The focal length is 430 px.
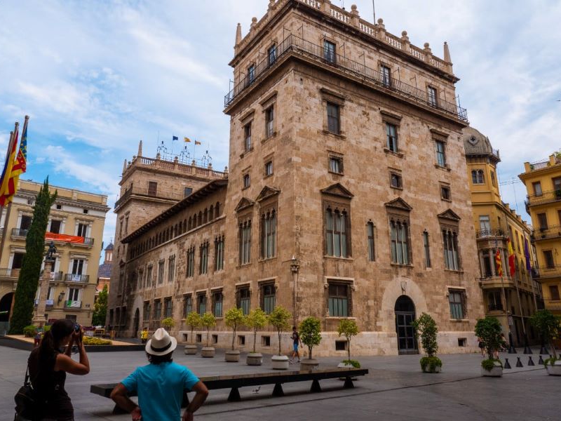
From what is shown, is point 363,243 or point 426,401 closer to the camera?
point 426,401

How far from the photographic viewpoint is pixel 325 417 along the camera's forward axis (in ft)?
27.1

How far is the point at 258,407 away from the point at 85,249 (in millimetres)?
51790

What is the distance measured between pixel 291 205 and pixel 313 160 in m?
3.46

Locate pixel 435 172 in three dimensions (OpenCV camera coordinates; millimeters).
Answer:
(12055, -2983, 33457)

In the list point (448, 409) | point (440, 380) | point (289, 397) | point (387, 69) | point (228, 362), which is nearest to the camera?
point (448, 409)

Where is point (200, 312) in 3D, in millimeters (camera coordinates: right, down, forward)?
(-6328, 8112, 34357)

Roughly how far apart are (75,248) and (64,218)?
4029 millimetres

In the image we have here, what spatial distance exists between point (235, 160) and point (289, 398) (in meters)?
23.8

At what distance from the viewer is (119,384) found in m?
4.17

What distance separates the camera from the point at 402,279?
2850 cm

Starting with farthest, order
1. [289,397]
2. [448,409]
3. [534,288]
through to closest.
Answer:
[534,288] → [289,397] → [448,409]

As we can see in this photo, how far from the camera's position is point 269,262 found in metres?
26.2

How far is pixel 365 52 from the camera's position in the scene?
31.9m

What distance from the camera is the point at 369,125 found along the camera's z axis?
30.5 m

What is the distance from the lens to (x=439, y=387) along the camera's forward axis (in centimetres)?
1229

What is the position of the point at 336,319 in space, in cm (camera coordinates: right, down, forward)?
(319, 623, 2459)

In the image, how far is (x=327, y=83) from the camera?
94.9 feet

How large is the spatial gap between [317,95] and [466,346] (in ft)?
67.6

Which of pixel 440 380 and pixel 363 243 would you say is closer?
pixel 440 380

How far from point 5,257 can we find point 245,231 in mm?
35599

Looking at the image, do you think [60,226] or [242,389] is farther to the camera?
[60,226]

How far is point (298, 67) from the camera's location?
2771 cm
